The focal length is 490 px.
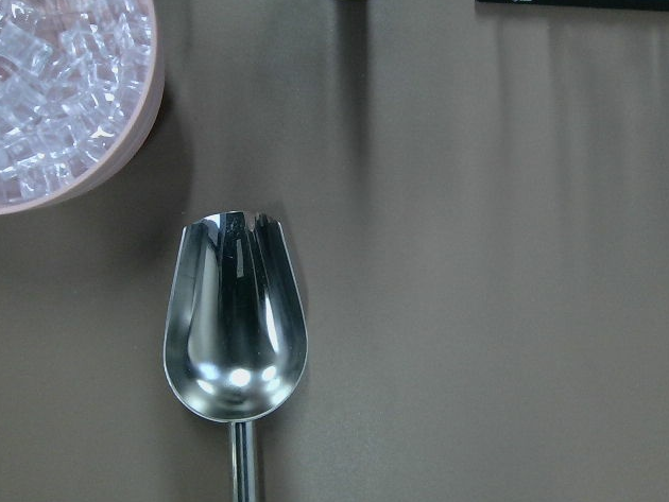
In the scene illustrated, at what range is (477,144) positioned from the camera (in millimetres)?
383

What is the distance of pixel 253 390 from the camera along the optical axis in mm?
343

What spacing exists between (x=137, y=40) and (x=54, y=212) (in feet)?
0.489

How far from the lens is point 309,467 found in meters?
0.377

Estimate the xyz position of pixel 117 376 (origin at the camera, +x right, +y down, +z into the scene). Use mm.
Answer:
(-165, 95, 375)

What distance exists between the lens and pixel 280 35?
1.249 ft

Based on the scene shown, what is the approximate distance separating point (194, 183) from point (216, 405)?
166 mm

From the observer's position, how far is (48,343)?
1.226 feet

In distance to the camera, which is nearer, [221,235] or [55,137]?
[55,137]

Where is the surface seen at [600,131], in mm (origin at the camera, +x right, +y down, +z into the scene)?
(209, -94, 385)

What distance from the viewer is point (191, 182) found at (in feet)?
1.239

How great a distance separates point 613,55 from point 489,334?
0.242 metres

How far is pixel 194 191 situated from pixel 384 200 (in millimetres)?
147

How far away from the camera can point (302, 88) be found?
0.380 m

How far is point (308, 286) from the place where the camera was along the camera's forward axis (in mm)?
380

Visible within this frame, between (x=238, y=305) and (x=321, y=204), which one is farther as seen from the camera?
(x=321, y=204)

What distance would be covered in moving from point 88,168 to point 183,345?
131 mm

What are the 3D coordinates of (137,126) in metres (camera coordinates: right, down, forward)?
(-0.119, -0.075, 0.296)

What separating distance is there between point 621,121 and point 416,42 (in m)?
0.173

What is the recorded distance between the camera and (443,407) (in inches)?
14.95

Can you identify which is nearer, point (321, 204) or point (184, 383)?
point (184, 383)
